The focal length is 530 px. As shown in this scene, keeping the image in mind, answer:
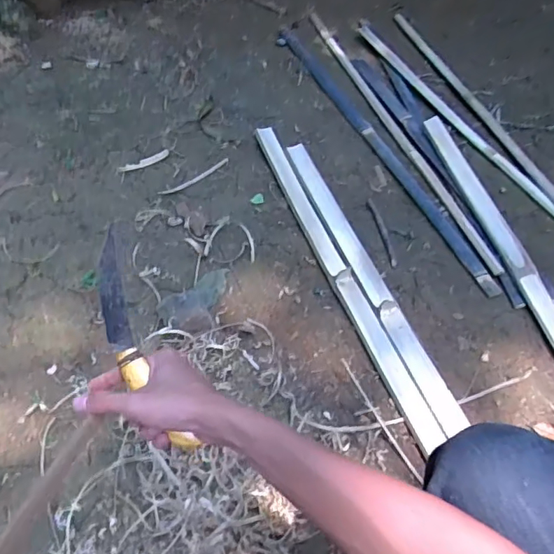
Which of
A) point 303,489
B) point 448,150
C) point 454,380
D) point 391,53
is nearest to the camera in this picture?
point 303,489

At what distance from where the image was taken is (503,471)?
0.377 m

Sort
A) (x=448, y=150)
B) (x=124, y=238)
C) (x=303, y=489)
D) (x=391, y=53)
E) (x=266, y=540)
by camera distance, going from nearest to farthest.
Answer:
(x=303, y=489), (x=266, y=540), (x=124, y=238), (x=448, y=150), (x=391, y=53)

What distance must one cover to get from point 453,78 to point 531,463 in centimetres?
110.4

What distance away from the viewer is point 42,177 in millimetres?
1105

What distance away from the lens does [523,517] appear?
365 millimetres

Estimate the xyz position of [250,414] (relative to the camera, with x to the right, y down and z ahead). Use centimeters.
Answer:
(-2.1, 11.0, 42.5)

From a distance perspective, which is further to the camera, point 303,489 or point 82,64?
point 82,64

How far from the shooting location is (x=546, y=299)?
0.911m

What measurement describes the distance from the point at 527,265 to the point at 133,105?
2.995 ft

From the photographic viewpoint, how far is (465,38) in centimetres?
134.2

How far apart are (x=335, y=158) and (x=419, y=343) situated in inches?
18.17

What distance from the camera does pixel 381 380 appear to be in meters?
0.849

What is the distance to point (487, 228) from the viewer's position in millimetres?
1006

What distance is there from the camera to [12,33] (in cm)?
137.5

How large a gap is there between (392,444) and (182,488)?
30.9cm

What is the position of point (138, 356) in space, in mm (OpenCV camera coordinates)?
(-128, 73, 492)

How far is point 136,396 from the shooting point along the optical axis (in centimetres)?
44.9

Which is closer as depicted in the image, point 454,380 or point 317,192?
point 454,380

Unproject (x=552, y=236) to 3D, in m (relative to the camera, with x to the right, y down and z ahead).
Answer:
(0.528, -0.078, 1.001)

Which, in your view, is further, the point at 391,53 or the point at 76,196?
the point at 391,53

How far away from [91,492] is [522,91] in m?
1.232

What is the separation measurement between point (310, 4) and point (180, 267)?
90.2cm
